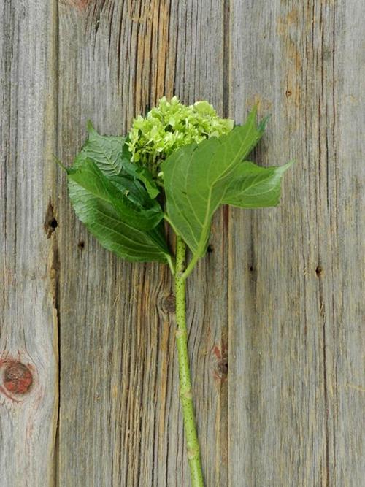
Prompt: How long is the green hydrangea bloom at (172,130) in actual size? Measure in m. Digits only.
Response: 0.098

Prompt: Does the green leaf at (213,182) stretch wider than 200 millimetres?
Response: no

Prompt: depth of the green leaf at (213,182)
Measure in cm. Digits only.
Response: 86.9

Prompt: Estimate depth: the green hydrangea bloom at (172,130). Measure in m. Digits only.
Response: 0.895

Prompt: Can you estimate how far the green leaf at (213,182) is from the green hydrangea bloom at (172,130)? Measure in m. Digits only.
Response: 0.068

